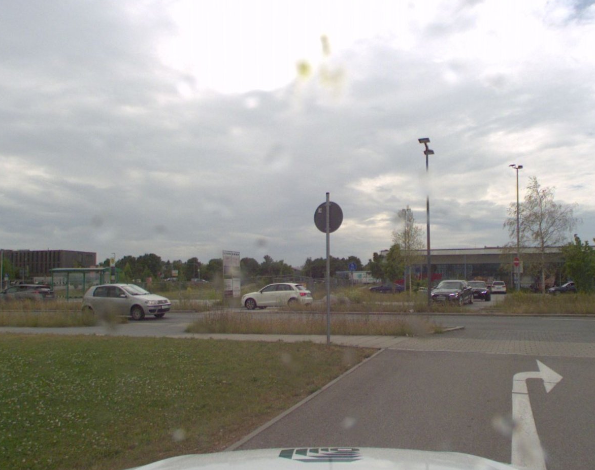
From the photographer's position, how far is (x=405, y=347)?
30.4 ft

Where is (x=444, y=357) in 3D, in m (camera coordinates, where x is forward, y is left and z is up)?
(8.21, -2.52, -2.06)

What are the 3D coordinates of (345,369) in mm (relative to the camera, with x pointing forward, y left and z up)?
(7435, -761, -2042)

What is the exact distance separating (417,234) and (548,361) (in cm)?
2838

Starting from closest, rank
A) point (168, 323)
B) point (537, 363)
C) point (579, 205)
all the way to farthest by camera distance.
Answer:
1. point (537, 363)
2. point (168, 323)
3. point (579, 205)

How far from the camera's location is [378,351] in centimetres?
884

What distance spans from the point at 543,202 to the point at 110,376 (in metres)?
31.5

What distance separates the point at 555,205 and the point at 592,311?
15.2 metres

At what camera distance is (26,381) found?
649 cm

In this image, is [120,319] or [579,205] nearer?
[120,319]

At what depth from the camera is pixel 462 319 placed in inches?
684

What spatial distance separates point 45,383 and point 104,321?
11.9 meters

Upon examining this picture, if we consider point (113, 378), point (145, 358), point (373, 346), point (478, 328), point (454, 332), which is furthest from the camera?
point (478, 328)

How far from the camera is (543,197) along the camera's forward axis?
3183cm

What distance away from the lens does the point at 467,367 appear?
7.16 m

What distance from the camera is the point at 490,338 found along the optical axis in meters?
11.3

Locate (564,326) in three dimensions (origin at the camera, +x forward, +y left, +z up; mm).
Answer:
(14777, -8264, -2778)

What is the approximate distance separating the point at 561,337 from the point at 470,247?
205ft

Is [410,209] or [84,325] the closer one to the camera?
[84,325]

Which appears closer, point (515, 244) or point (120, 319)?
point (120, 319)

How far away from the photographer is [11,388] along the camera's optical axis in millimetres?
5959

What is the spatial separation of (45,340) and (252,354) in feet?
16.2

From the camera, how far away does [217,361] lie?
7868 mm
